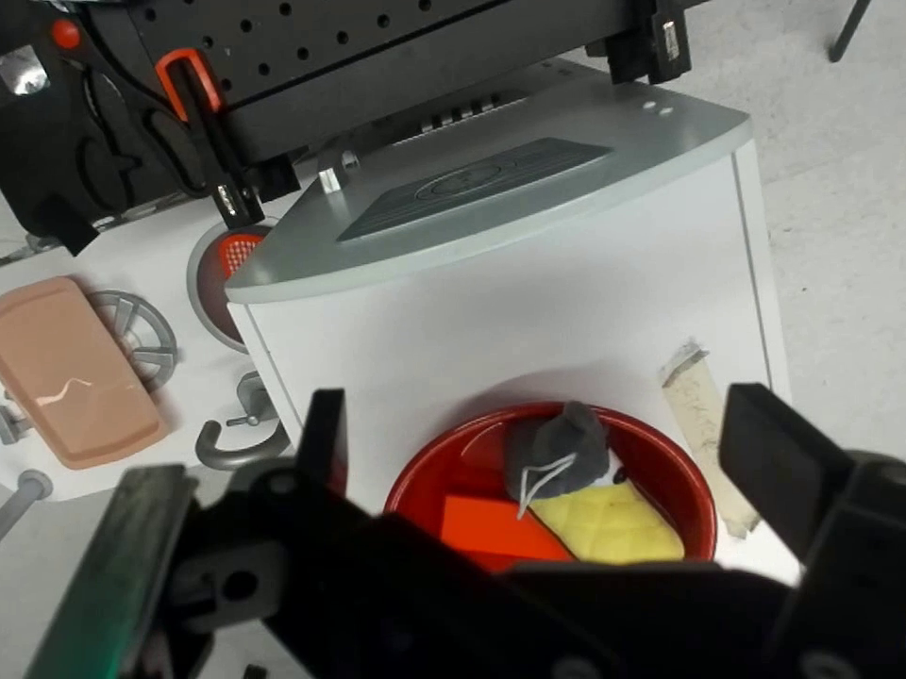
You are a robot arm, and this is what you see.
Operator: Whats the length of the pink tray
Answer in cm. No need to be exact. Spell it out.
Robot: Twenty-three centimetres.
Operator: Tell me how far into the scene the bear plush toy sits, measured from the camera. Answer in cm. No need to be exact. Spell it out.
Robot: Twenty-nine centimetres.
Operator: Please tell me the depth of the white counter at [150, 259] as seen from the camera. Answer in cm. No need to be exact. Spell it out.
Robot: Seventy-six centimetres.
